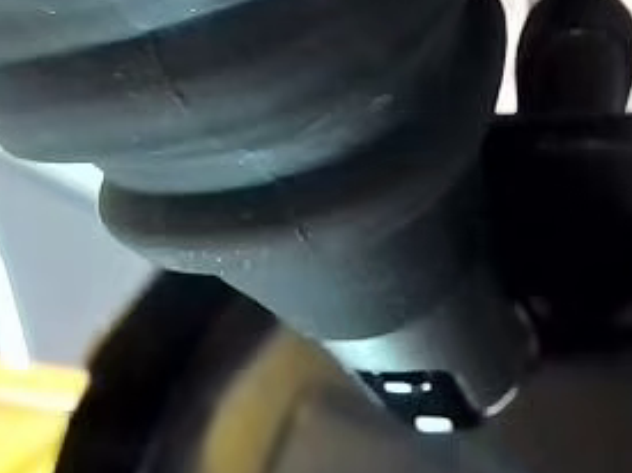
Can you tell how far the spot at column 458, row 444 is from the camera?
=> 12.5 cm.
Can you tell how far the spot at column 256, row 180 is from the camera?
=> 6.9 cm.
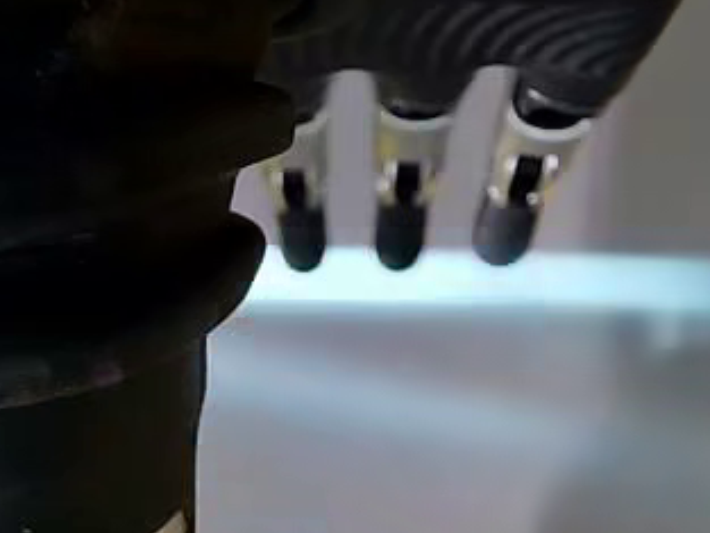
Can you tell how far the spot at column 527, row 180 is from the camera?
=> 16.2 cm.
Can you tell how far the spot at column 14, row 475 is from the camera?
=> 6.7 cm.
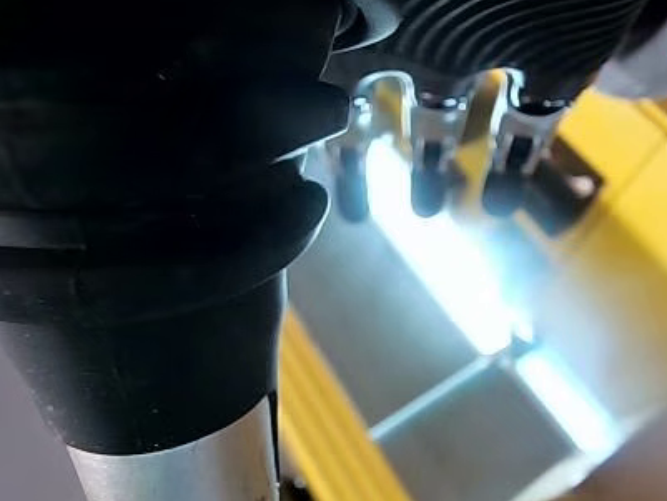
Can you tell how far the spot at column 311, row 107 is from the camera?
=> 6.5 cm.
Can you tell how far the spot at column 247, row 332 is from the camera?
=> 7.3 cm.
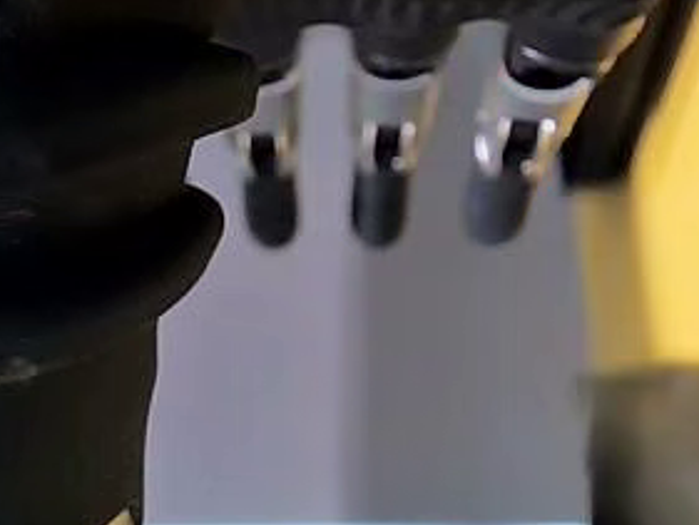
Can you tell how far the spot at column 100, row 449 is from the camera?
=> 7.3 cm.
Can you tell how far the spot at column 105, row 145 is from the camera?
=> 5.7 cm.
